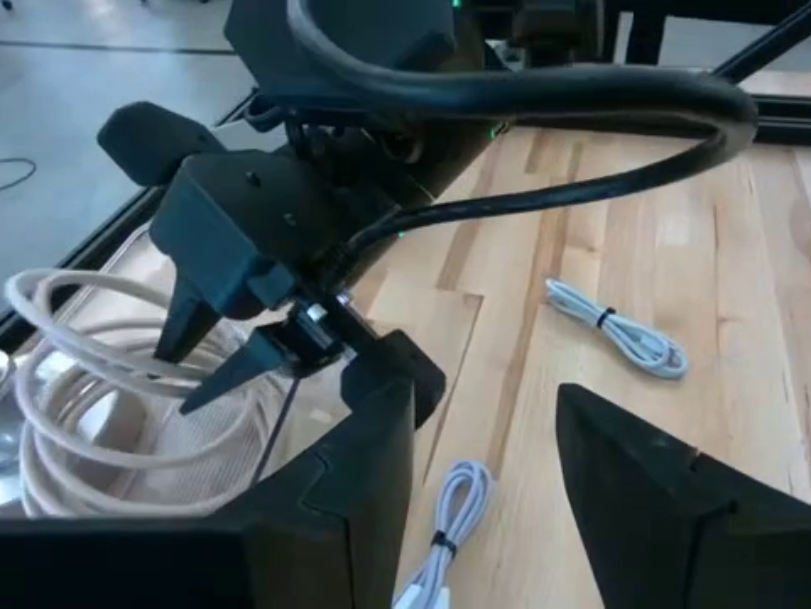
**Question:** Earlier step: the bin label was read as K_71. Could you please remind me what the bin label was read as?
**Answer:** The bin label was read as K_71.

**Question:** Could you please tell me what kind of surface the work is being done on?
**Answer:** It is a light wooden tabletop with visible planks.

**Question:** Can you see if the coil at [78, 389] is left of the fingertips? Reply YES or NO.
**Answer:** YES

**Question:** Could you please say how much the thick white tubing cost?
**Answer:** Sorry, the photo can't tell me that.

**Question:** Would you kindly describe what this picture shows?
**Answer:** A black robot arm with a gripper reaches toward a loose coil of pale tubing on the left, while two bundled cables lie on a wooden table and the camera's own dark gripper fingers show at the bottom.

**Question:** What's the z-distance of the coil at [78, 389] from the camera?
**Answer:** 35.2 cm

